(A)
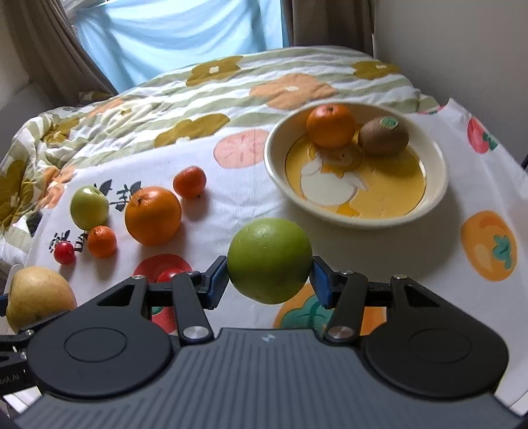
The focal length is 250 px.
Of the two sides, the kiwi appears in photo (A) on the right.
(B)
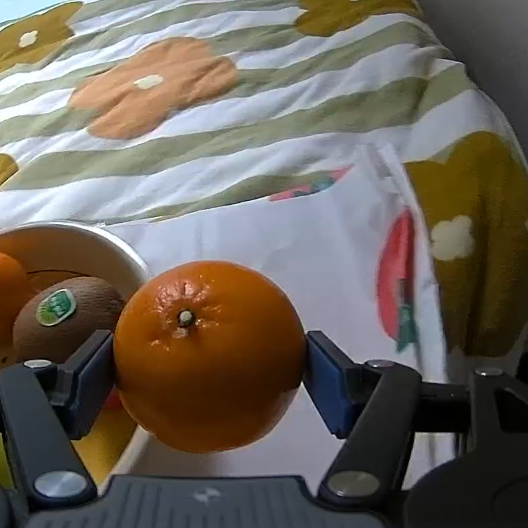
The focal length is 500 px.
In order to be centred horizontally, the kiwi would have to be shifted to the right.
